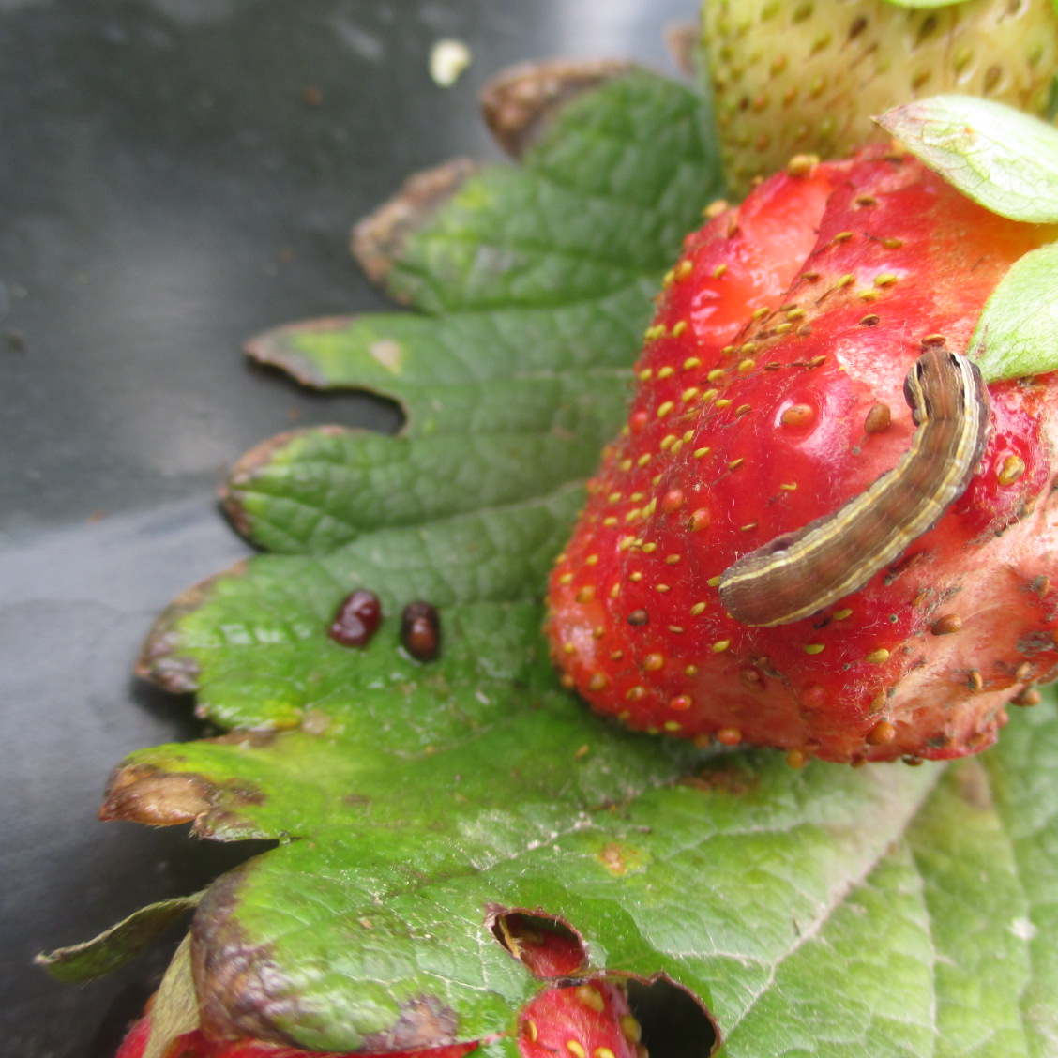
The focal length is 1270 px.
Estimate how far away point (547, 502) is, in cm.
9.4
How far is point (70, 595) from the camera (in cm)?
7.5
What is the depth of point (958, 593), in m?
0.07
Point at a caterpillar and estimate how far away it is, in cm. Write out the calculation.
Location: (875, 509)
Endpoints: (755, 627), (987, 389)
Size in the image = √((987 − 755)² + (627 − 389)²) = 332 px
Actual size ≈ 1.6 cm
Distance = focal length × actual size / size in the image = 1270 × 1.6 / 332 = 6.1 cm
